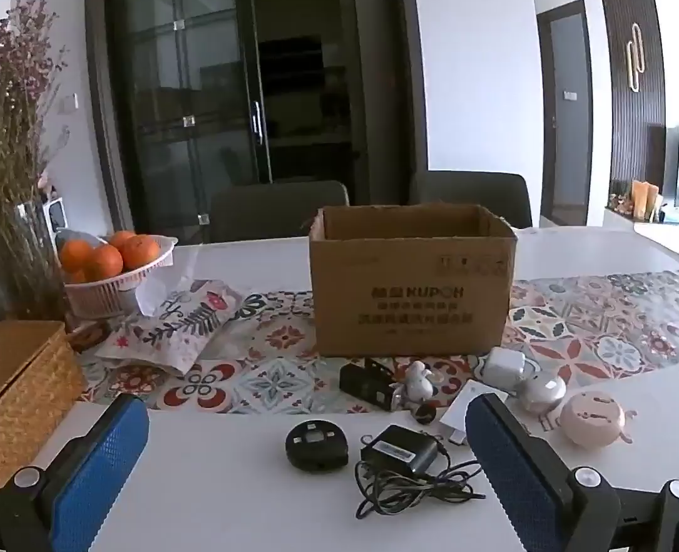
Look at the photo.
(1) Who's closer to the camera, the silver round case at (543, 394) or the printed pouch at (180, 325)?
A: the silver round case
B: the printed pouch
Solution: A: the silver round case
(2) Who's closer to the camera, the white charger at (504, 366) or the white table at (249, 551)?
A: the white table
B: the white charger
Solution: A: the white table
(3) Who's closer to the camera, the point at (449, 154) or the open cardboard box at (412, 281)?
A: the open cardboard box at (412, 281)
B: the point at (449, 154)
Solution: A: the open cardboard box at (412, 281)
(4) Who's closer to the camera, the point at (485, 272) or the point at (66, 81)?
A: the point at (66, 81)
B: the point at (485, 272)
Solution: B: the point at (485, 272)
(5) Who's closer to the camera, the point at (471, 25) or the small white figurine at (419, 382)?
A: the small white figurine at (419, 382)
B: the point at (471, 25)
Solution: A: the small white figurine at (419, 382)
